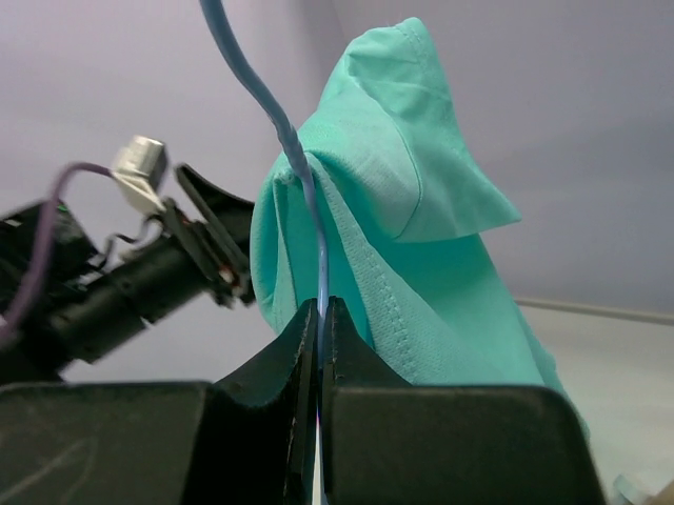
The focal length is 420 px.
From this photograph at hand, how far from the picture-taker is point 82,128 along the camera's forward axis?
1.998 ft

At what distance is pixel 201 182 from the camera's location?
1.029 feet

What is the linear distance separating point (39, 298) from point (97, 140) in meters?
0.413

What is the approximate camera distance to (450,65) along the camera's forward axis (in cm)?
72.1

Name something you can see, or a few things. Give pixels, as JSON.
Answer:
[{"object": "hanger", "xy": [242, 58]}]

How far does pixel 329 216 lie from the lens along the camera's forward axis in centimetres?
14.7

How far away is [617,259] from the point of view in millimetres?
641

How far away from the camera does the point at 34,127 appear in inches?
22.63

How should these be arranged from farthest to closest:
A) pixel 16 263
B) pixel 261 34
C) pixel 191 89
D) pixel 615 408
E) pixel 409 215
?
pixel 261 34, pixel 191 89, pixel 615 408, pixel 16 263, pixel 409 215

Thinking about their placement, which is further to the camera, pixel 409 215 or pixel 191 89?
pixel 191 89

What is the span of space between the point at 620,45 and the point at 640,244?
278mm

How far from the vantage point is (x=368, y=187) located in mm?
162

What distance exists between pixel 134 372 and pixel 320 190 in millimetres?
652

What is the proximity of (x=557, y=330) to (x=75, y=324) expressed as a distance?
0.675m

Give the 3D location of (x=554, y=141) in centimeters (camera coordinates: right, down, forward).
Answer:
(33.3, -17.7, 63.8)

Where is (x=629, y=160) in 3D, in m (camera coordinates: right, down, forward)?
(0.402, -0.132, 0.569)

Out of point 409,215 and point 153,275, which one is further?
point 153,275

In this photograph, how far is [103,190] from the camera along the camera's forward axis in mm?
622
